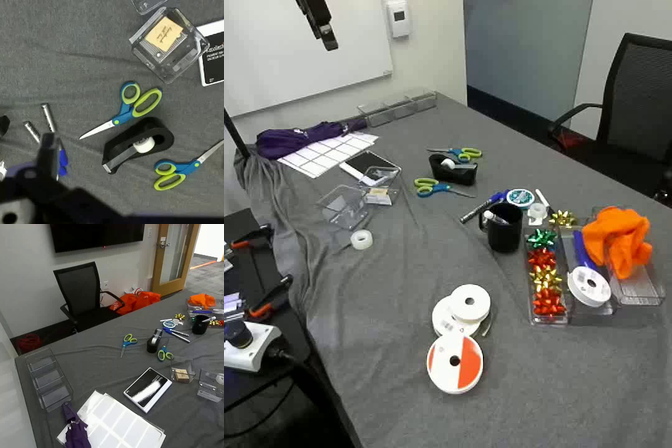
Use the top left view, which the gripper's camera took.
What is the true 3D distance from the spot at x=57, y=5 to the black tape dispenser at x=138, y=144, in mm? approximately 326 mm
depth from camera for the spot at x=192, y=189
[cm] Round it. approximately 82 cm
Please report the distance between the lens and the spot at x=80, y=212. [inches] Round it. approximately 3 in
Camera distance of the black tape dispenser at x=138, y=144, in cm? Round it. approximately 67 cm
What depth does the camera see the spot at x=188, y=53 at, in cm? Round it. approximately 62 cm
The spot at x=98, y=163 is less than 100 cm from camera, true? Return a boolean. true
